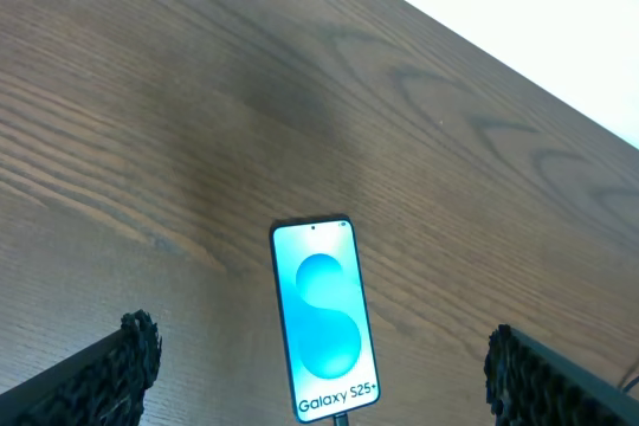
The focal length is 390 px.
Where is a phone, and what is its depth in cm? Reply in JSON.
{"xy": [334, 380], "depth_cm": 31.0}
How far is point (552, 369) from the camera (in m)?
0.08
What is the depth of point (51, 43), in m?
0.29
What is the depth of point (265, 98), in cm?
34.9
